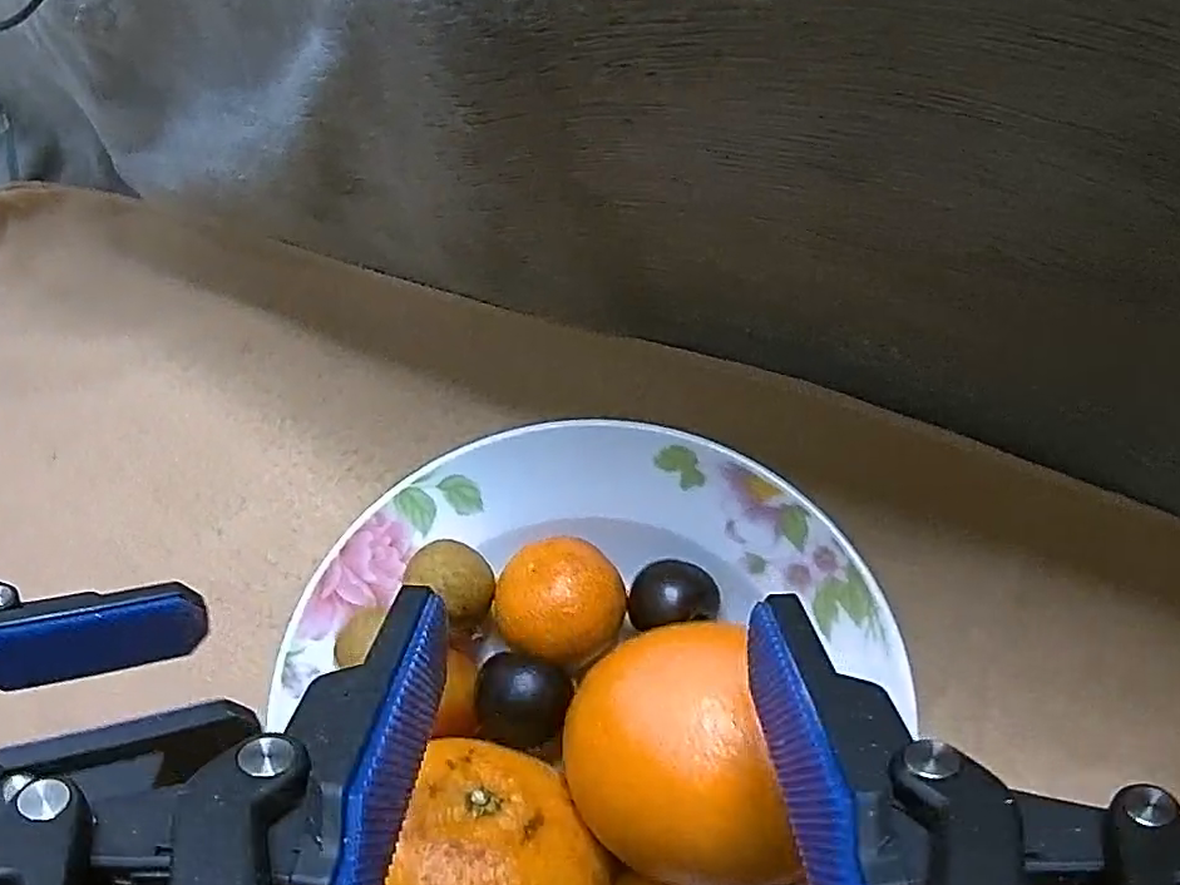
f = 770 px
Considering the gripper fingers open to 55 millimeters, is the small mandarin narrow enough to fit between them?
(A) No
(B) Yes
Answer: (B)
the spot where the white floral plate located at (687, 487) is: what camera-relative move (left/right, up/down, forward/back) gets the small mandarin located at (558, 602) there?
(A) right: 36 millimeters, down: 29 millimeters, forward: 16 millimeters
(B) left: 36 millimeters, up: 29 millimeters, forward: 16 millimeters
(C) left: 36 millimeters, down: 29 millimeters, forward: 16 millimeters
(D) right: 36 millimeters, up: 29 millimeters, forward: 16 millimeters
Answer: (D)
